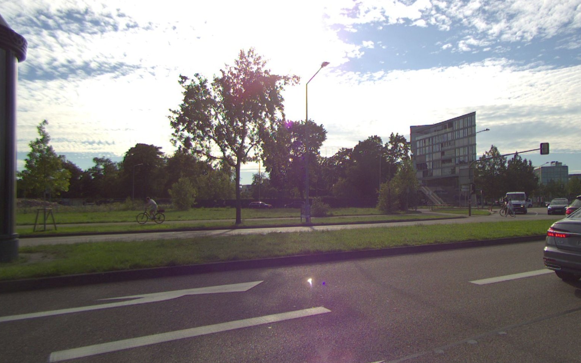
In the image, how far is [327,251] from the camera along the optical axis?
331 inches

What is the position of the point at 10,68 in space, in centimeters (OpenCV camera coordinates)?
(-526, -204, 726)

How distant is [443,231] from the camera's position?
439 inches

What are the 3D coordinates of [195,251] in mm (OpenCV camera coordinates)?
(-1911, 1349, 7536)

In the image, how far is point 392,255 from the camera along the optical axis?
28.6 feet

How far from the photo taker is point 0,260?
719cm

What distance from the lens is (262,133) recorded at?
2339 cm

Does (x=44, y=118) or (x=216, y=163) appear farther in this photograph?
(x=216, y=163)

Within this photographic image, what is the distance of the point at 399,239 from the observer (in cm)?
971

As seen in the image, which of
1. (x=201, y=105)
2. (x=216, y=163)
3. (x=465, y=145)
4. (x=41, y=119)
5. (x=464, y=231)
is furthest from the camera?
(x=465, y=145)

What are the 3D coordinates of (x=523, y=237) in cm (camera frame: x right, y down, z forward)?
(770, 178, 1195)

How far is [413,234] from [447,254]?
205 centimetres

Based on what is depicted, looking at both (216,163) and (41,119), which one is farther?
(216,163)

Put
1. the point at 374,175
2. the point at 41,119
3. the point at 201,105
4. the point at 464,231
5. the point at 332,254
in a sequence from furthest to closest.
the point at 374,175 → the point at 201,105 → the point at 41,119 → the point at 464,231 → the point at 332,254

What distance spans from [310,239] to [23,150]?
17.0 m

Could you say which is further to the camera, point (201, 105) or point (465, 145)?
point (465, 145)

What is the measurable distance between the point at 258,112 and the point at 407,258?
17.4 meters

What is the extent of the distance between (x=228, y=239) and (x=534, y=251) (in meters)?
6.91

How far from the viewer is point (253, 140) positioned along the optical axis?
24755 mm

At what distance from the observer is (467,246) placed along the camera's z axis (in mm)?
10003

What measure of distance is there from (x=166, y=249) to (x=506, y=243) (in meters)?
9.23

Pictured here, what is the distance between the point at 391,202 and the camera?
38.8 m

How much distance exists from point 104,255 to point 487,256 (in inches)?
325
